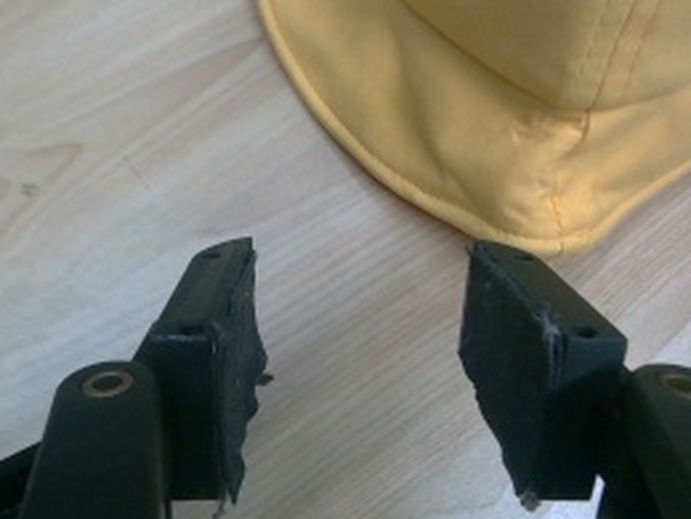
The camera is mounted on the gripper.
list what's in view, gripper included yellow hat, two black gripper fingers, wood-grain surface
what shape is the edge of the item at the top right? curved, rounded brim
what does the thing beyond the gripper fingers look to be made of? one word fabric
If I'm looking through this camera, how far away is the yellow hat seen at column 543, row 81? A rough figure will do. Estimated at 0.14 metres.
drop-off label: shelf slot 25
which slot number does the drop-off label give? The label gives slot 25.
